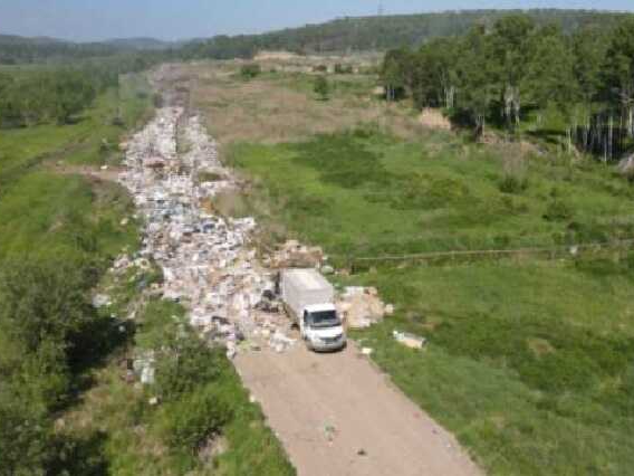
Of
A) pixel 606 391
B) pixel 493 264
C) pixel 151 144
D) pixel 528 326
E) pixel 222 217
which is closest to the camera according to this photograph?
pixel 606 391

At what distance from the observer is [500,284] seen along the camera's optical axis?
29476mm

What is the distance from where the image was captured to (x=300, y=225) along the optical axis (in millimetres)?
37426

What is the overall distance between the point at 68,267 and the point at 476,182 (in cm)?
3391

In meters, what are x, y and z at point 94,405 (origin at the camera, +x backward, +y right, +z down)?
(-20.03, -7.28, 5.46)

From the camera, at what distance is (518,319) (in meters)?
26.0

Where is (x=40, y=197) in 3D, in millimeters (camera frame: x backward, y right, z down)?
(-47740, -21573, -3181)

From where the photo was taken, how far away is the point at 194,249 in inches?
1334

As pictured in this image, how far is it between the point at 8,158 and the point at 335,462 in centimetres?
6119

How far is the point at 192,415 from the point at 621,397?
13869mm

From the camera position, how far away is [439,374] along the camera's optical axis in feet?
69.8

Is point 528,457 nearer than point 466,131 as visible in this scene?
Yes

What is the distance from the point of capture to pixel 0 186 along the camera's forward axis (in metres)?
52.1

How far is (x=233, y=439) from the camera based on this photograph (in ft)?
58.2

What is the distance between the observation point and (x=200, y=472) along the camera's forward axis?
16742 mm

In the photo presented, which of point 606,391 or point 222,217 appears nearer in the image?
point 606,391

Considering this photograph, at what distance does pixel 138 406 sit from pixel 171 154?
45020 millimetres

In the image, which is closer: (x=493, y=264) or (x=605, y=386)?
(x=605, y=386)

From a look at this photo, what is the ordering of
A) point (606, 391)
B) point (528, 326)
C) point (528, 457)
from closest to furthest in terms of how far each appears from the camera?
point (528, 457) → point (606, 391) → point (528, 326)

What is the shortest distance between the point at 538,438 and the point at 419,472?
390 cm

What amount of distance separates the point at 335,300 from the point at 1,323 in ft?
43.1

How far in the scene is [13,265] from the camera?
2109cm

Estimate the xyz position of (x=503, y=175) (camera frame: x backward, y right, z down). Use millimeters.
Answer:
(-48147, 14517, -4812)
